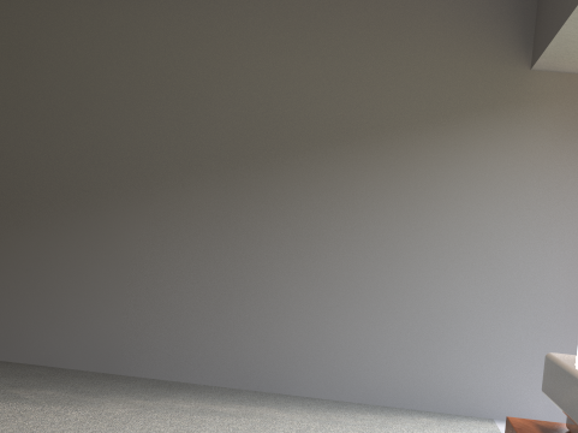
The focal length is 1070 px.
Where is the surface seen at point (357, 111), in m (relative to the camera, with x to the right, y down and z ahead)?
(0.46, -0.70, 7.17)

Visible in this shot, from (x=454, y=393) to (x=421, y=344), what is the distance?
15.5 inches

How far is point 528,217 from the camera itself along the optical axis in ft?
23.1

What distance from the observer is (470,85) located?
23.3 ft

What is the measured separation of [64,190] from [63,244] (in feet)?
1.22

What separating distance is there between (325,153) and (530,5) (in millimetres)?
1660

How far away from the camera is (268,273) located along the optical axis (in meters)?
7.20

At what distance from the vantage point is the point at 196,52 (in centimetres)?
729

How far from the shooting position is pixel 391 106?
23.5 ft

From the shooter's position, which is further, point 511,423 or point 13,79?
point 13,79

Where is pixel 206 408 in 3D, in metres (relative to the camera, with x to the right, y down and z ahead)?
(-0.49, 1.13, 6.25)

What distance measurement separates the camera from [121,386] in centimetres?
675

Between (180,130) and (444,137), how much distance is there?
5.83ft

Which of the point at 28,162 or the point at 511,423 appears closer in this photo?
the point at 511,423

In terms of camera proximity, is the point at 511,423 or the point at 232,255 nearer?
the point at 511,423

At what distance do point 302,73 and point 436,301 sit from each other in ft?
5.81

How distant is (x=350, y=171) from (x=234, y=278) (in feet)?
3.48

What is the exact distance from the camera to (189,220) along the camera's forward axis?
7.26 m

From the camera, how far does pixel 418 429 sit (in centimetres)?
626

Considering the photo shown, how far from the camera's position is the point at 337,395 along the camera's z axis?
23.4 feet

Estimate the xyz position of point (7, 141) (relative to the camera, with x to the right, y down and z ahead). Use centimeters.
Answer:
(-195, -52, 741)
